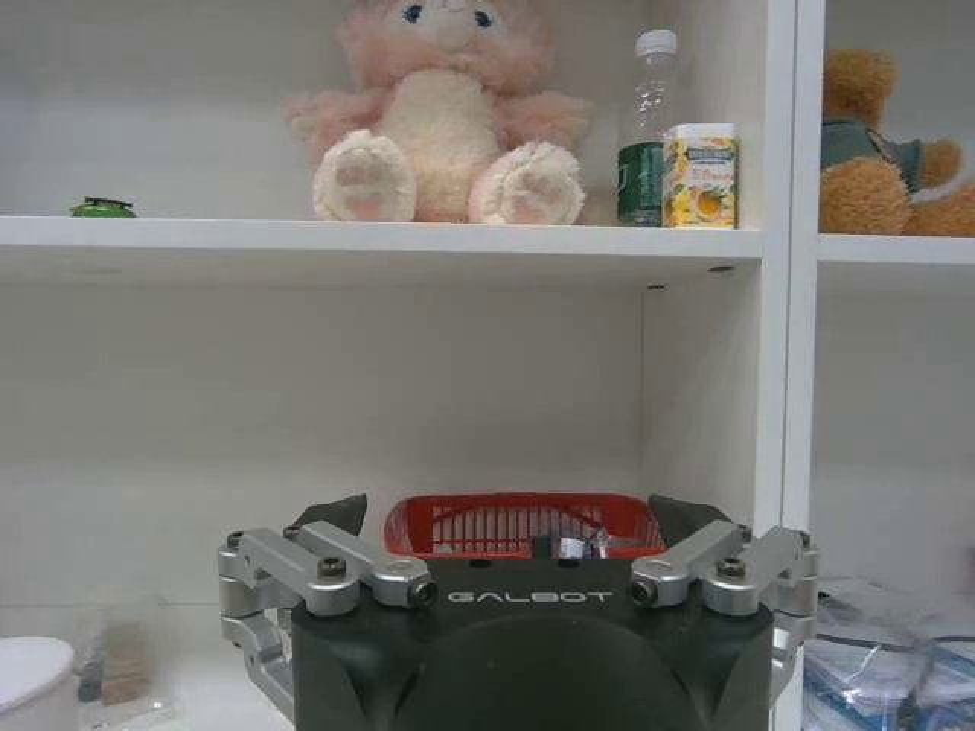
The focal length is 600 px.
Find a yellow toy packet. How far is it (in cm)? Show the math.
Pixel: (698, 151)
Edge pixels: (665, 175), (737, 176)
Apparent span = √((737 − 665)² + (176 − 175)²) = 72 px
Real span ≈ 4.8 cm
Distance = focal length × real span / apparent span = 600 × 4.8 / 72 = 40.0 cm
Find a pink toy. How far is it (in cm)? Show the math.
Pixel: (445, 137)
Edge pixels: (290, 111), (588, 111)
Apparent span = 588 − 290 = 298 px
Real span ≈ 24.1 cm
Distance = focal length × real span / apparent span = 600 × 24.1 / 298 = 48.5 cm
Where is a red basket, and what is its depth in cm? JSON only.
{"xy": [445, 526], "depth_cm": 60.9}
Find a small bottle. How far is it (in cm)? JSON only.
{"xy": [648, 121], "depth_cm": 47.4}
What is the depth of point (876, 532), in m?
0.650
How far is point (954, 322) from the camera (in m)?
0.640
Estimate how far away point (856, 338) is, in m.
0.638
